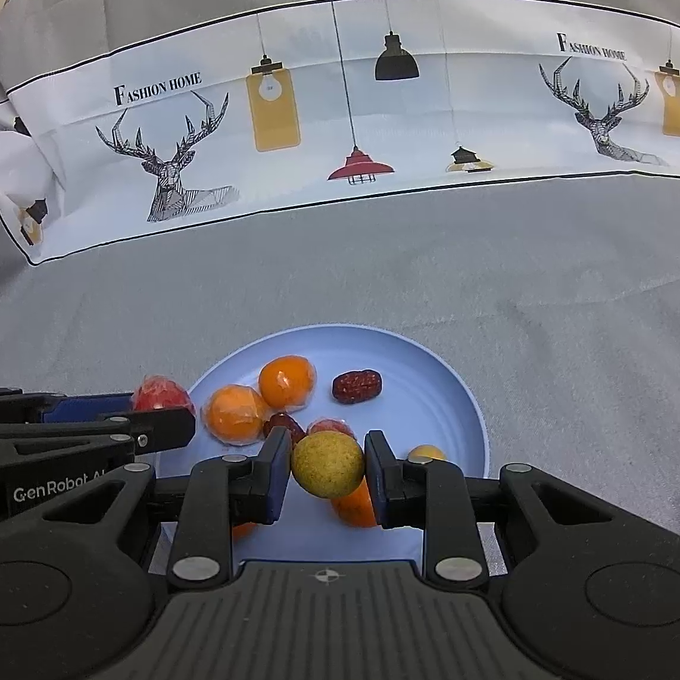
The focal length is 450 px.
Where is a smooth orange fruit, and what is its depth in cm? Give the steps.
Pixel: (288, 380)
Opposite edges: (258, 383), (315, 383)
Apparent span = 315 - 258 = 57 px
Real span ≈ 3.7 cm
Depth = focal length * real span / apparent span = 450 * 3.7 / 57 = 29.2 cm
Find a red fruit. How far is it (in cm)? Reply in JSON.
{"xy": [159, 391], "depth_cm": 20.3}
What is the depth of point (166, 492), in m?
0.086
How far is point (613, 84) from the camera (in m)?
0.474
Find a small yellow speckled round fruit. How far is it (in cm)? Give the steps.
Pixel: (327, 466)
Opposite edges: (327, 431), (327, 498)
Apparent span = 498 - 431 = 67 px
Real span ≈ 2.0 cm
Depth = focal length * real span / apparent span = 450 * 2.0 / 67 = 13.4 cm
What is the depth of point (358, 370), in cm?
31.4
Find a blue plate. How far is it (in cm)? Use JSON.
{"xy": [423, 404], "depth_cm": 28.6}
